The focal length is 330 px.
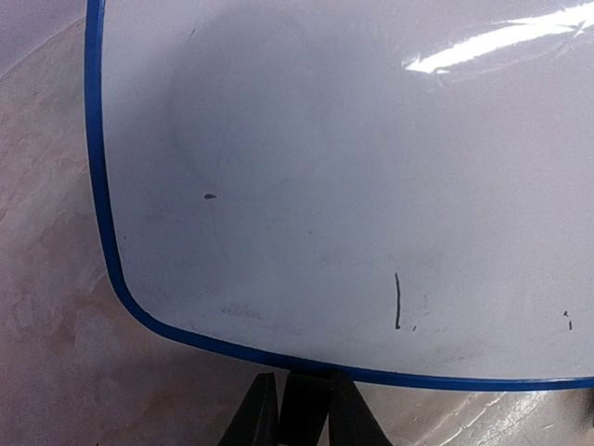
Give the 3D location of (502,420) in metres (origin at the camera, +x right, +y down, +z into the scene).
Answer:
(0.083, 0.080, 0.098)

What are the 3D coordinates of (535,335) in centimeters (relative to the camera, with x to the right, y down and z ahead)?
(7.0, 3.3, 7.6)

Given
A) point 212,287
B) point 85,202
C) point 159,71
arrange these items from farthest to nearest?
point 85,202
point 212,287
point 159,71

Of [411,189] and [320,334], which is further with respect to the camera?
[320,334]

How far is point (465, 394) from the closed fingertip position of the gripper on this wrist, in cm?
6.7

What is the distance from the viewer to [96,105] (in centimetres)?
6.9

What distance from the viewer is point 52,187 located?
0.494ft

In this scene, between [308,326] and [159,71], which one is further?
[308,326]

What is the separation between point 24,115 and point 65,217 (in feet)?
0.403

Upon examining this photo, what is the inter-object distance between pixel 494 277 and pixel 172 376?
0.382 ft

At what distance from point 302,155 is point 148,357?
103 mm

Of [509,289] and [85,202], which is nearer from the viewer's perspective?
[509,289]

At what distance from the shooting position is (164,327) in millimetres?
99

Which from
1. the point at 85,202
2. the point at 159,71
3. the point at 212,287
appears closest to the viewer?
the point at 159,71

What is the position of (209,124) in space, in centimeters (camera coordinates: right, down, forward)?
(-1.9, -2.2, 6.8)

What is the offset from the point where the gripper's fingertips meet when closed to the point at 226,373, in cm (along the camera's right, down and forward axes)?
(-2.8, 0.6, 1.9)

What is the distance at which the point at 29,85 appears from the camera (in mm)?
195

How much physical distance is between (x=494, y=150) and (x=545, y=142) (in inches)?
0.57

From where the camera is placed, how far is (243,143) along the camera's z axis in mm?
69

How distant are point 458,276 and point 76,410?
157 mm

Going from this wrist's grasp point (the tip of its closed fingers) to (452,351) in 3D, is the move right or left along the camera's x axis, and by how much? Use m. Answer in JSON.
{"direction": "right", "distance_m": 0.043}

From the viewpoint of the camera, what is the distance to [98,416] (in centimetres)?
10.5

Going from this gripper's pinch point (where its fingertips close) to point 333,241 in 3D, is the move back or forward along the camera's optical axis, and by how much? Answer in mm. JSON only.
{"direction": "back", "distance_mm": 19}

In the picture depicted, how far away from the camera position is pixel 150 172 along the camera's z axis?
2.93 inches

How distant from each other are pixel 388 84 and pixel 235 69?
3.1 centimetres

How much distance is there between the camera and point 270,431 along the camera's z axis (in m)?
0.078

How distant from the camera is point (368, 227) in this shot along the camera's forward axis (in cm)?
7.2
